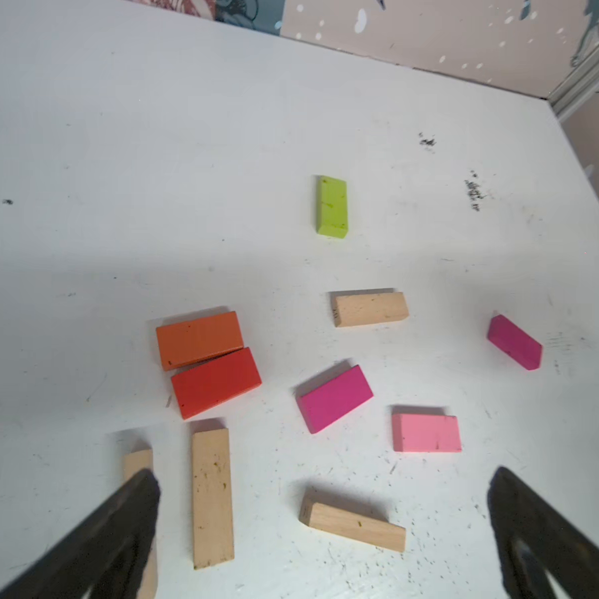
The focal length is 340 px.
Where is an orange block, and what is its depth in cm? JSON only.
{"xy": [198, 340], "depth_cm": 25.8}
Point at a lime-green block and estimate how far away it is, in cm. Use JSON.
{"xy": [331, 215], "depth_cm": 34.4}
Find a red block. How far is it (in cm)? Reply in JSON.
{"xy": [211, 383], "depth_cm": 25.0}
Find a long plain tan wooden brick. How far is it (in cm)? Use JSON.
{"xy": [371, 308], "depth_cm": 32.1}
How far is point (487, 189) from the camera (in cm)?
47.7
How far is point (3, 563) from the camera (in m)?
0.191
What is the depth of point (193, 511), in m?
0.218
